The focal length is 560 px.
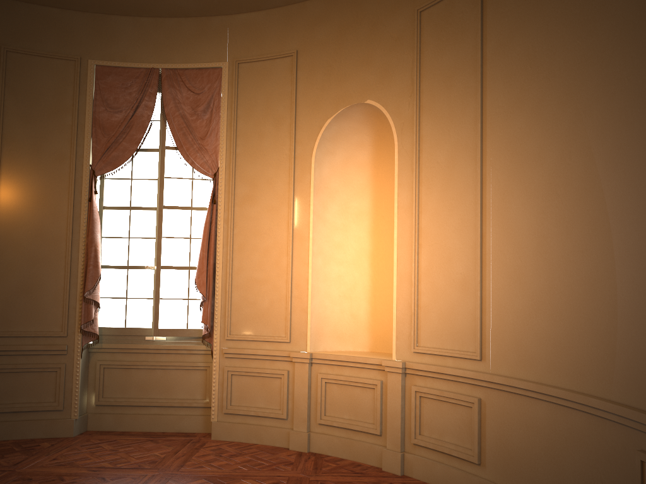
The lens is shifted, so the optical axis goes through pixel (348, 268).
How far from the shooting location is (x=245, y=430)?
533 cm

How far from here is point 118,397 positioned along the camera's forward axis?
5.74 metres

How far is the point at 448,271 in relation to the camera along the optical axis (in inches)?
166

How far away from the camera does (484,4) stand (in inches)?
158

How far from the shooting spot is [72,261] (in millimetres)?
5540

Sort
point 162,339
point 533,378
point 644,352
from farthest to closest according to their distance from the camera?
point 162,339 → point 533,378 → point 644,352

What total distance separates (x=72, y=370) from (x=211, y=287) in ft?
5.18

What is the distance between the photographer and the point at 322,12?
532 cm

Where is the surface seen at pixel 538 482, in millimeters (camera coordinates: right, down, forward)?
(1136, 1287, 3352)

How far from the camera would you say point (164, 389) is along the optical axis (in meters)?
5.75

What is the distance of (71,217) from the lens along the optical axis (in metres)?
5.54

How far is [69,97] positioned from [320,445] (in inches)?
166

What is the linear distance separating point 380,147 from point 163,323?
280 cm

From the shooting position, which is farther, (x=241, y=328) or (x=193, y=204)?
(x=193, y=204)

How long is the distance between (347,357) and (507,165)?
6.99 feet

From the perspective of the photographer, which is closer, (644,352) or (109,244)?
(644,352)

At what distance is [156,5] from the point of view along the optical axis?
555 cm

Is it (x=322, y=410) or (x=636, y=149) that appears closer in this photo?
(x=636, y=149)

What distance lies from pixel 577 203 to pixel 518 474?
1.72m

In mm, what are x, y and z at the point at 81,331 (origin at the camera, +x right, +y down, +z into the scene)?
(-2634, 632, 5516)

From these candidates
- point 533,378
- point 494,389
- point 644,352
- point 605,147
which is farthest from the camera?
point 494,389

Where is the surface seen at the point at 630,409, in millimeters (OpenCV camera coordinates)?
(1292, 650, 2566)

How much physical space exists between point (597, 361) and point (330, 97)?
11.2 feet
